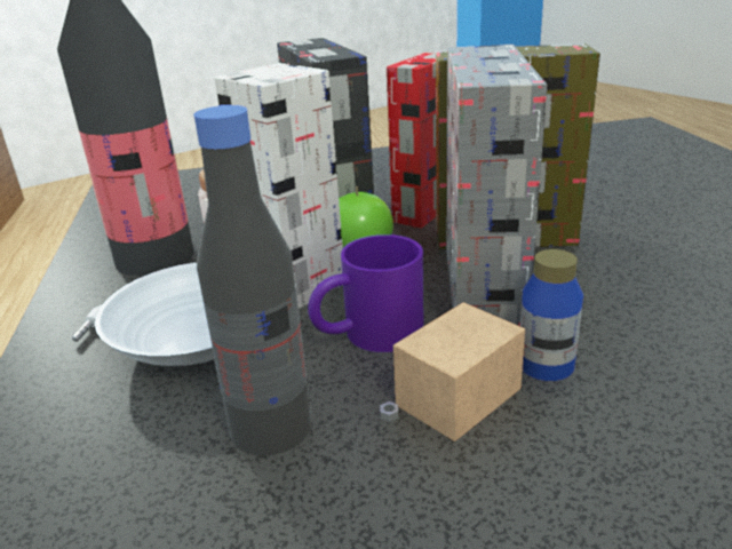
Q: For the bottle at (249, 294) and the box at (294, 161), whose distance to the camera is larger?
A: the box
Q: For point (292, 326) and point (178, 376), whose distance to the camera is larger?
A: point (178, 376)
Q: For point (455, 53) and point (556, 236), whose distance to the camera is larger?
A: point (556, 236)
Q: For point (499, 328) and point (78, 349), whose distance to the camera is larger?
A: point (78, 349)
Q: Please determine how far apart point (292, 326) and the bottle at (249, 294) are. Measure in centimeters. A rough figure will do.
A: 4 centimetres
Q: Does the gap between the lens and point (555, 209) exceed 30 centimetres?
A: yes
